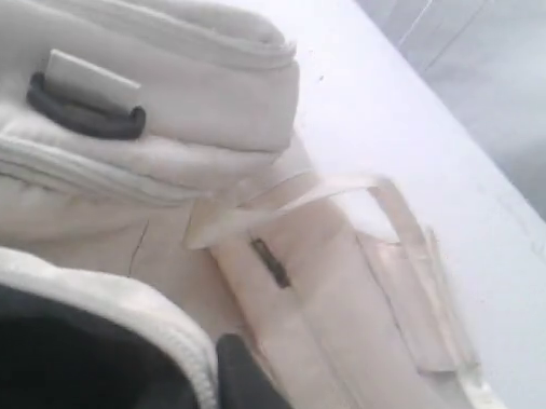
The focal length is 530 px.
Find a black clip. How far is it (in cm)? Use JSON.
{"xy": [84, 119], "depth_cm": 22.3}
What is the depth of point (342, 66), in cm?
52.3
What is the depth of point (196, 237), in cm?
34.3
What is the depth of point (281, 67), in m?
0.271
